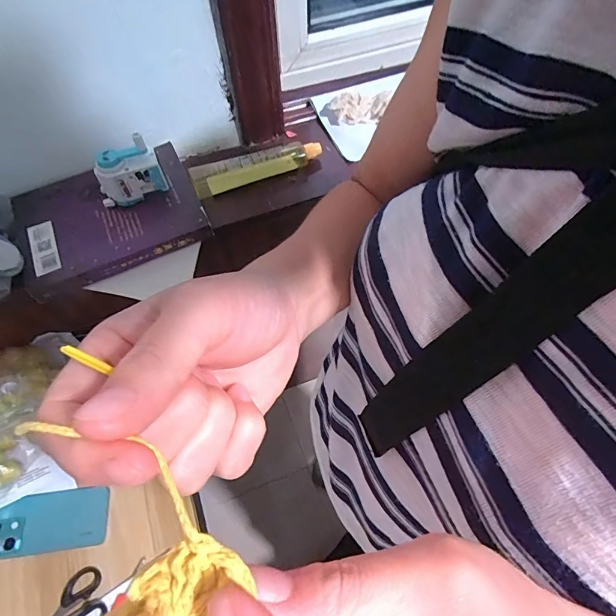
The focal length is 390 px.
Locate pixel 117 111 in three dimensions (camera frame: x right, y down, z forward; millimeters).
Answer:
(-270, -279, 558)

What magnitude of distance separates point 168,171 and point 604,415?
0.581m

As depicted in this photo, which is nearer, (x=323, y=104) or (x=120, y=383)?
(x=120, y=383)

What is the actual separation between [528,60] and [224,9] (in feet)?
1.420

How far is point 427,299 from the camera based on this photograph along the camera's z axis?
20.4 centimetres

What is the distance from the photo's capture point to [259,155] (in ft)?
1.939

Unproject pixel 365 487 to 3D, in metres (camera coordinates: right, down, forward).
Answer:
(0.048, 0.149, 0.326)

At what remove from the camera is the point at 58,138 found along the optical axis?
0.563 metres

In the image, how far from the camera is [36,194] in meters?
0.543

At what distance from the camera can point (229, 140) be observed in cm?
62.1

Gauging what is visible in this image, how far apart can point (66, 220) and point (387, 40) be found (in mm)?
618

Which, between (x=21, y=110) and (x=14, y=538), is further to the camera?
(x=14, y=538)

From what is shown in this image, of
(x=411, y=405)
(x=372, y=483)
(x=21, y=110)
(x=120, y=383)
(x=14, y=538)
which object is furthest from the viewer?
(x=14, y=538)

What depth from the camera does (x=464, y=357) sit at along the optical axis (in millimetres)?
193

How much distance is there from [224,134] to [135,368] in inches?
22.66

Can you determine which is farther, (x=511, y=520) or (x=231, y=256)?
(x=231, y=256)

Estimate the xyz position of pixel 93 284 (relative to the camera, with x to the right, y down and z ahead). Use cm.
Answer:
(-28.4, -3.1, 52.1)

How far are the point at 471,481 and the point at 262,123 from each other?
0.599 metres

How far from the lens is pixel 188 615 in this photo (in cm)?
8.8

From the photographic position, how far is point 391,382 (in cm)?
23.6

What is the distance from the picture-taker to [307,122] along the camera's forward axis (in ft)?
2.178

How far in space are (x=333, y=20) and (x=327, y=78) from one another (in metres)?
0.089

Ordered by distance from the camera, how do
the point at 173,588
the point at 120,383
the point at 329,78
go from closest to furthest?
the point at 173,588 < the point at 120,383 < the point at 329,78
